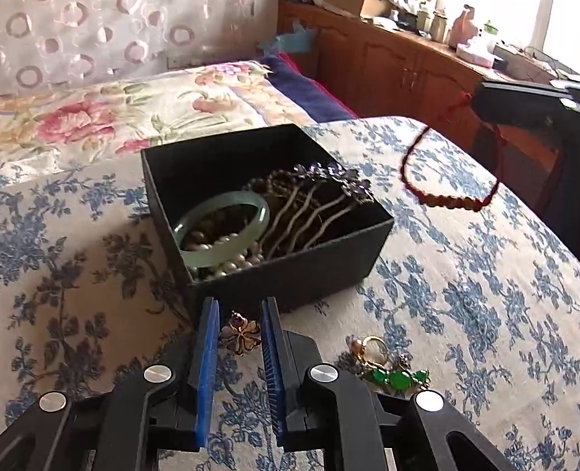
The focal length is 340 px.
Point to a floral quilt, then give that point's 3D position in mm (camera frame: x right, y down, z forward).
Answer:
(84, 122), at (-635, -358, 896)

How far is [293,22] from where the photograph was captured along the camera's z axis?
1863mm

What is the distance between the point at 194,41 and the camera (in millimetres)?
1785

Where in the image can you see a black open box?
(285,267)

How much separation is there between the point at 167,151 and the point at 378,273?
0.18m

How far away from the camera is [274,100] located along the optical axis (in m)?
1.13

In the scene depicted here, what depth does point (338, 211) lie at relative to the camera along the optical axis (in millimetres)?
218

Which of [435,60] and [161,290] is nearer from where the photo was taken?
[161,290]

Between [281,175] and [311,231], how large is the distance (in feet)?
0.29

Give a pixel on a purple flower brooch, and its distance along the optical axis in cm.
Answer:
[239,334], 12.5 cm

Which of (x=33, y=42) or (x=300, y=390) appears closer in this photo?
(x=300, y=390)

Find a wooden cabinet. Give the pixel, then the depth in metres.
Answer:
(397, 66), 1.398 metres

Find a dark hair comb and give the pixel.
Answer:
(319, 189)

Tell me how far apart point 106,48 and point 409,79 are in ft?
5.34

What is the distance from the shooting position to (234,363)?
185 millimetres

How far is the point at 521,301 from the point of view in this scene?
0.25 meters

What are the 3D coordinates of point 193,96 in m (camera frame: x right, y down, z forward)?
(-0.324, -0.478, 1.080)

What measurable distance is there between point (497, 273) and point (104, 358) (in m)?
0.31

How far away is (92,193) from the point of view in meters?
0.27

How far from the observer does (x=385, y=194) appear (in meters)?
0.32

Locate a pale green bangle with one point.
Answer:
[224, 228]

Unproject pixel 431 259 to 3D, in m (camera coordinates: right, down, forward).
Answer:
(0.118, 0.020, 0.269)

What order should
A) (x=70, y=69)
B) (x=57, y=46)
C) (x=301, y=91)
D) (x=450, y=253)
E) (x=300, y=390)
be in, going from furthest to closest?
1. (x=70, y=69)
2. (x=57, y=46)
3. (x=301, y=91)
4. (x=450, y=253)
5. (x=300, y=390)
